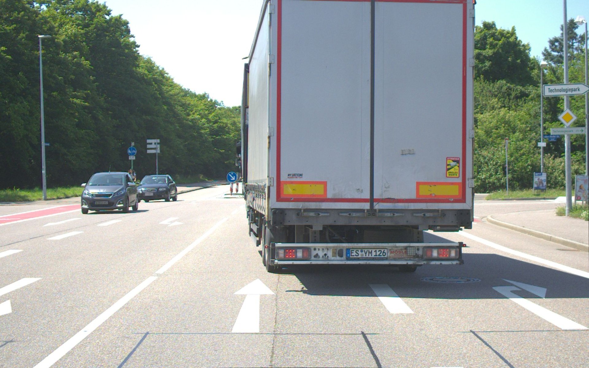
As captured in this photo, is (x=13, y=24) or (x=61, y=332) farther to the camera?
(x=13, y=24)

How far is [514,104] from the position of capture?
73034 millimetres

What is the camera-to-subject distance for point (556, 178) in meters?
53.9

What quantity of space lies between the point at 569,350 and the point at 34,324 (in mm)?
4983

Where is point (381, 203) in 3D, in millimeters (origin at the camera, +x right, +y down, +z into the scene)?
(1041, 270, 12246)

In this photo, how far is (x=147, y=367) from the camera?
26.6 feet

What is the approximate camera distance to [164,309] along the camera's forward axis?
11.3 metres

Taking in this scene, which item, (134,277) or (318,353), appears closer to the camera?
(318,353)

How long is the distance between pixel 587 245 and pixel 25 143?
2248 inches

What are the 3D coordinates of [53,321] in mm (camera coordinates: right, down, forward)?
(-2379, 1397, 10457)

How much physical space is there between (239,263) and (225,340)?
765cm

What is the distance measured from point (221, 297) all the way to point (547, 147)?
54.4 meters

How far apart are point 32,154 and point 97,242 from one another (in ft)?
188

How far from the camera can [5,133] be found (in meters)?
74.5

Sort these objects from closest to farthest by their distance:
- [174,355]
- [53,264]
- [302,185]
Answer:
1. [174,355]
2. [302,185]
3. [53,264]

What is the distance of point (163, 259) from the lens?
17510mm

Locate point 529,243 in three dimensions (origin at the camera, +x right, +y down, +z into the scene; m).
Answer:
(5.09, 1.34, 22.62)

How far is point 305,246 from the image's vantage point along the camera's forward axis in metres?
14.9

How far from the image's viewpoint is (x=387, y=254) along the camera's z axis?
12666 mm

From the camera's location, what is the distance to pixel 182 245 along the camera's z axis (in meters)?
20.7

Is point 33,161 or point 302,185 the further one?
point 33,161

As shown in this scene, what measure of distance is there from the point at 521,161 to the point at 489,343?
52277 millimetres

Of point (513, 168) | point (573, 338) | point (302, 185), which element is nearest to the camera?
point (573, 338)
